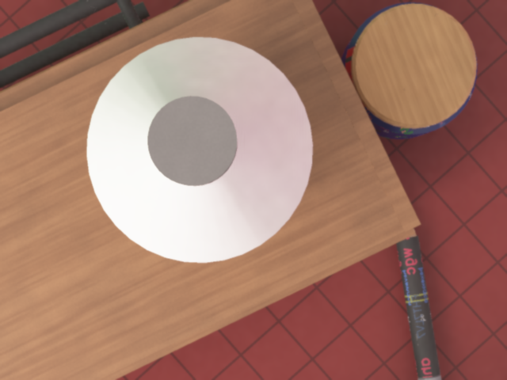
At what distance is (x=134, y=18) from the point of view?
832mm

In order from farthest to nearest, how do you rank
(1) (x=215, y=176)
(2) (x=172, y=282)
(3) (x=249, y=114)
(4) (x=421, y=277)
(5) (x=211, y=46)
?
1. (4) (x=421, y=277)
2. (2) (x=172, y=282)
3. (5) (x=211, y=46)
4. (3) (x=249, y=114)
5. (1) (x=215, y=176)

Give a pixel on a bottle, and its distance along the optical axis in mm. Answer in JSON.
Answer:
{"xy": [200, 150], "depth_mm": 466}

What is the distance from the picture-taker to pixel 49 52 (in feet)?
3.072

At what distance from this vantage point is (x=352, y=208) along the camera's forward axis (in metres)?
0.777

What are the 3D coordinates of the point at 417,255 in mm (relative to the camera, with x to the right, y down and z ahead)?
(116, 46, 986)

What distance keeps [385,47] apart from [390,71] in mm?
16

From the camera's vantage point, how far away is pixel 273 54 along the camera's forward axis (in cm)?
77.7

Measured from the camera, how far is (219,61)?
1.722ft

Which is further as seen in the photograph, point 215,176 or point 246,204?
point 246,204

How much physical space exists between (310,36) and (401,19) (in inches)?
5.62

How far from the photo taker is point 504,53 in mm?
1002

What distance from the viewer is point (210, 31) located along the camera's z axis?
777mm

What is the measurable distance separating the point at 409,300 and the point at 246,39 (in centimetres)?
28.8

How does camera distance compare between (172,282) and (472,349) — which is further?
(472,349)

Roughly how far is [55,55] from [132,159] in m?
0.448

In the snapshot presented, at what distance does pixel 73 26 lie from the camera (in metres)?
1.000

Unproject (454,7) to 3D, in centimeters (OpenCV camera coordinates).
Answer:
(14.4, -13.1, 100.2)
